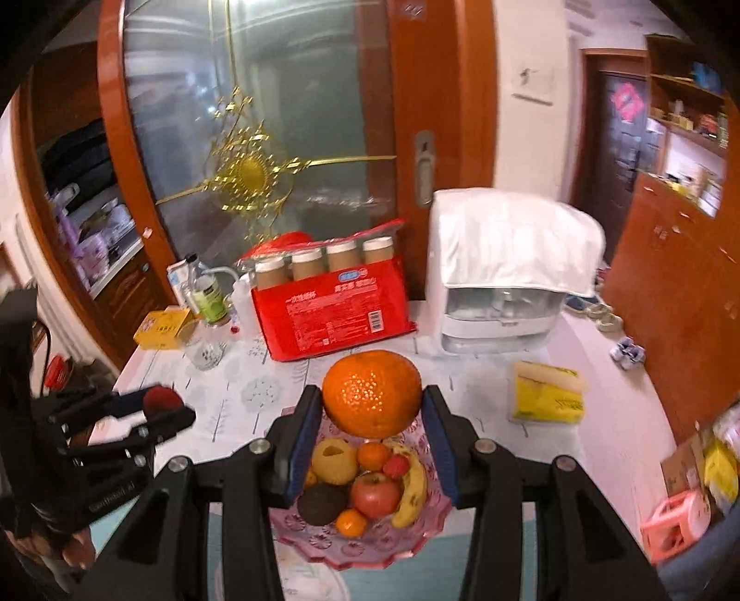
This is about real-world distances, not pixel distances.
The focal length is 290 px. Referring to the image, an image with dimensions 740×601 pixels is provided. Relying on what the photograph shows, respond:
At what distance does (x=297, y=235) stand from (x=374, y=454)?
40.0 centimetres

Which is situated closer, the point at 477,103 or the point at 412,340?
the point at 477,103

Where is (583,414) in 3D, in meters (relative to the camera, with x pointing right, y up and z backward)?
(0.356, -0.162, -0.355)

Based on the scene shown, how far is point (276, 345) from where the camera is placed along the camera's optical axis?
0.518m

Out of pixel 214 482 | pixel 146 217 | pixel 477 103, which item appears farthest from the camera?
pixel 146 217

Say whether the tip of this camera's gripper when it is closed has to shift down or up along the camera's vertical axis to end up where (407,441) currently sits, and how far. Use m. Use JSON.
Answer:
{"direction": "down", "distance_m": 0.149}

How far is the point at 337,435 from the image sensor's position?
0.419 metres

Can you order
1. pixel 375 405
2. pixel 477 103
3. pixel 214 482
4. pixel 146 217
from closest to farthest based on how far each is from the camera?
pixel 214 482, pixel 375 405, pixel 477 103, pixel 146 217

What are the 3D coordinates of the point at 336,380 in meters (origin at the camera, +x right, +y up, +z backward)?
(-0.014, -0.025, -0.112)

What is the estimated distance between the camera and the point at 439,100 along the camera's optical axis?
381 millimetres

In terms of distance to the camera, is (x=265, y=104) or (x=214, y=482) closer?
(x=214, y=482)

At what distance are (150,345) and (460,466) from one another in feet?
2.668

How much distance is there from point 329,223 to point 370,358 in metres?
0.542

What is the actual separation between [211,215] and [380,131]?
0.435m

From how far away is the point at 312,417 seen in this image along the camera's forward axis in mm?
100

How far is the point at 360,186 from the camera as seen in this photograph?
1.787ft

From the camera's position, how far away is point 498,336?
0.464 meters

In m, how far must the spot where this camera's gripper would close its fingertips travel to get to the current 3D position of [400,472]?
0.251

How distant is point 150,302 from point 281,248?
1458 millimetres

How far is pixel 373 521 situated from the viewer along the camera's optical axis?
31.5 cm

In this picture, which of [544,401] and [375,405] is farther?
[544,401]

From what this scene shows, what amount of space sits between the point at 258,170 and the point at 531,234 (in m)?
0.524

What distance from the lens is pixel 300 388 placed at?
0.509 m

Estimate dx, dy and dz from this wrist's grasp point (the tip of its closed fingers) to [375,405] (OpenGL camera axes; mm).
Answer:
(0, 3, 26)

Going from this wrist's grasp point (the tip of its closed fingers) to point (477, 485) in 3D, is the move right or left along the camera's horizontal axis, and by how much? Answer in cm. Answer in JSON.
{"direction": "right", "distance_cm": 2.9}

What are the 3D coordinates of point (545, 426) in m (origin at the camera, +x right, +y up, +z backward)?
(0.303, -0.190, -0.399)

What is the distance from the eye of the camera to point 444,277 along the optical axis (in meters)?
0.373
